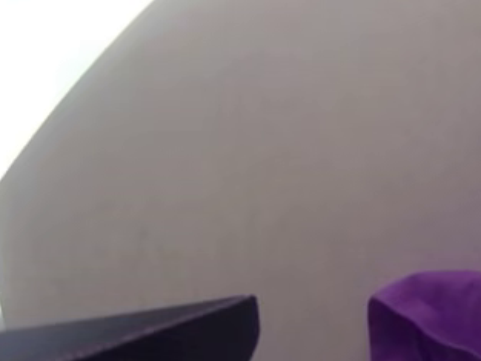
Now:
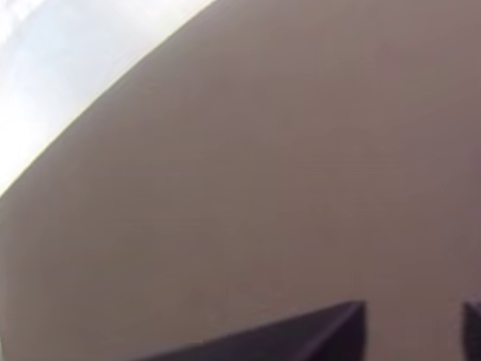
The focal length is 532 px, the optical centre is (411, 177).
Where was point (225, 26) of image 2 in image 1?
[159, 19]
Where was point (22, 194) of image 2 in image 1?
[11, 181]
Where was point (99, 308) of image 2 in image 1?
[72, 258]
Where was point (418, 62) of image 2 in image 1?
[301, 24]
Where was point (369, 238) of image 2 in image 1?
[263, 169]
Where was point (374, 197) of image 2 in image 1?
[266, 136]
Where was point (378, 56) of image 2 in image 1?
[271, 24]
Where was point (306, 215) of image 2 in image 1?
[218, 158]
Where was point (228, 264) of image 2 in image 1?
[163, 206]
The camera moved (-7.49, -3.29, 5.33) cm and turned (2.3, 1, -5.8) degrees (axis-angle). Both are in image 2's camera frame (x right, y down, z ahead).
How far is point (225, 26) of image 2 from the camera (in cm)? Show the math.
Match in image 1: (159, 19)
Lens distortion: too large to triangulate
Depth by eye ≈ 34.9 cm
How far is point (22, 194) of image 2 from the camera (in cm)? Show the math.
Match in image 1: (11, 181)
Lens distortion: too large to triangulate
Depth by eye ≈ 34.2 cm
